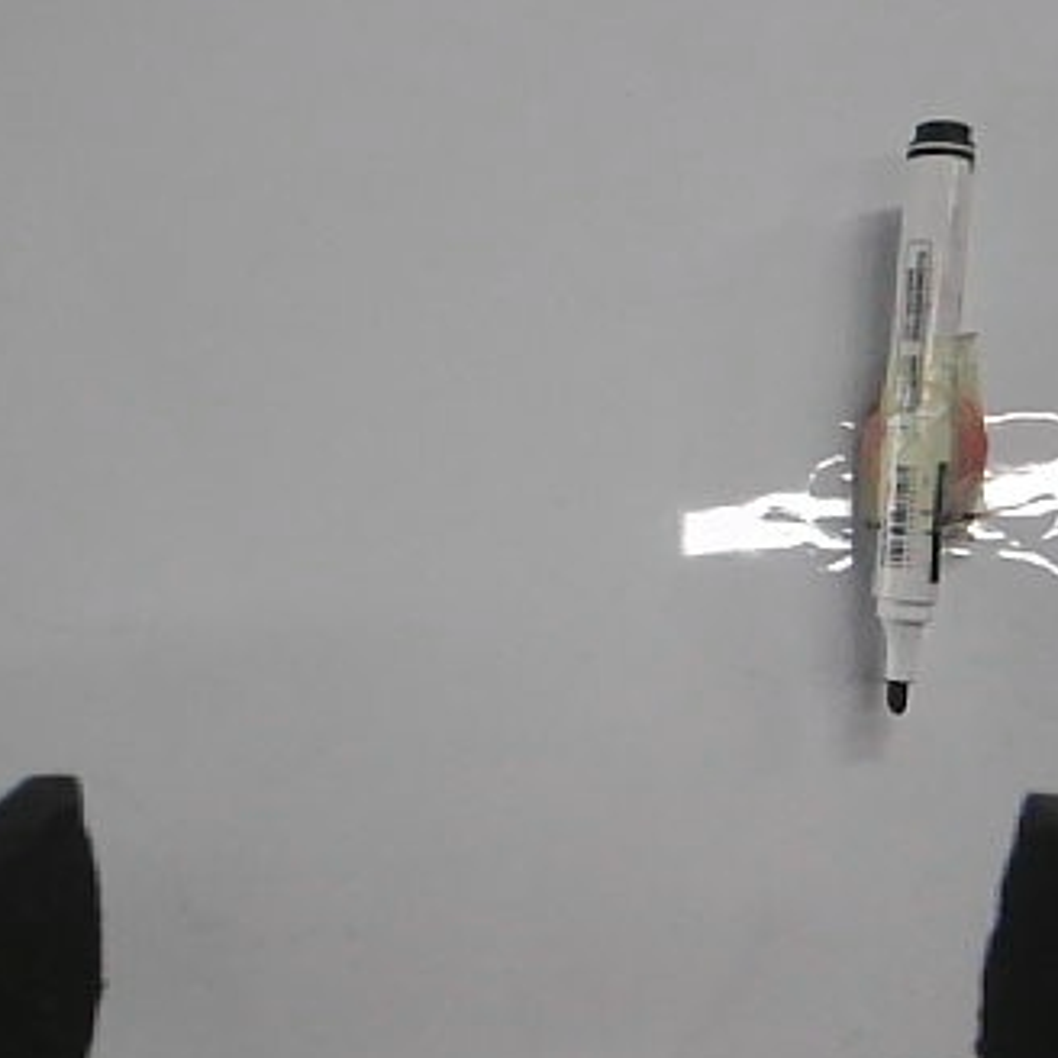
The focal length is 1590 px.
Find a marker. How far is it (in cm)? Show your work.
Pixel: (917, 398)
Opposite edges: (896, 711), (939, 119)
Size in the image = sqrt((939 - 896)**2 + (711 - 119)**2) = 594 px
Actual size ~ 13.7 cm
Depth = focal length * actual size / size in the image = 1590 * 13.7 / 594 = 36.7 cm
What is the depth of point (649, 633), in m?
0.39
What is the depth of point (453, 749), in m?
0.38
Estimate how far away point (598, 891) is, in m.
0.38
